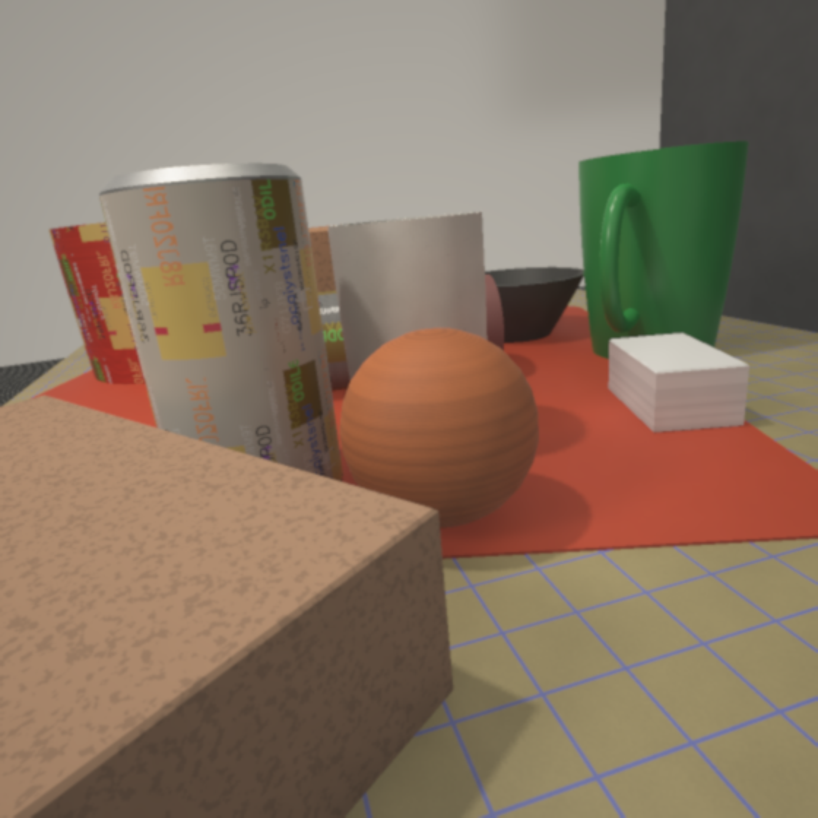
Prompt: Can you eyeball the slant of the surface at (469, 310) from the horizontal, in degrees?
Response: Roughly 89°.

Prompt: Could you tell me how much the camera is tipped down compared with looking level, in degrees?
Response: Roughly 19°.

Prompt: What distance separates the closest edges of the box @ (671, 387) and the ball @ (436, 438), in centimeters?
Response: Roughly 7.9 cm.

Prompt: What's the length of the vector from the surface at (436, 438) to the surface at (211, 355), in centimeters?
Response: Roughly 7.8 cm.

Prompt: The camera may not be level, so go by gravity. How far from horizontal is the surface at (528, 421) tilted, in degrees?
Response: Roughly 78°.

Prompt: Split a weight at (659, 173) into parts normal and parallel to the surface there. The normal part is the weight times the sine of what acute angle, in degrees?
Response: Roughly 1°.

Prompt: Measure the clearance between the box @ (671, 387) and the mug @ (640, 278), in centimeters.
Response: Roughly 2.0 cm.

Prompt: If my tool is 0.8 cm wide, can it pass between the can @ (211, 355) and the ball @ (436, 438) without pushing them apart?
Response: Yes.

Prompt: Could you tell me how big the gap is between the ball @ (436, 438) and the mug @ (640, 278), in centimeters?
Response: Roughly 13.7 cm.

